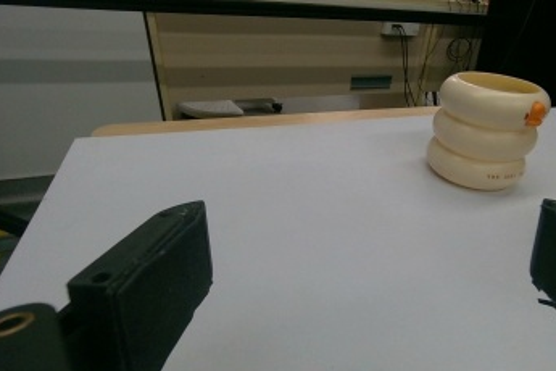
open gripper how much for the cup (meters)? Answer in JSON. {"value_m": 0.096}
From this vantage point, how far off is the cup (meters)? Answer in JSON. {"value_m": 0.321}
